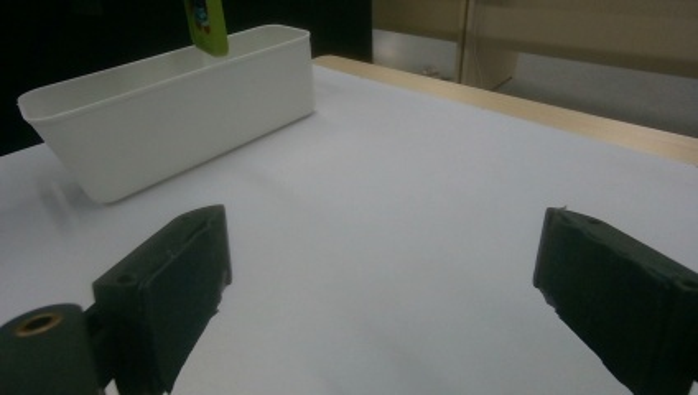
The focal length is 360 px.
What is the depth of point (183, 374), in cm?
20.2
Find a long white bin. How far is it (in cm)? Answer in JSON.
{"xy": [134, 120], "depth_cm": 31.4}
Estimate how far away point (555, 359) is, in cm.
18.9
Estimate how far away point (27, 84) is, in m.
0.73
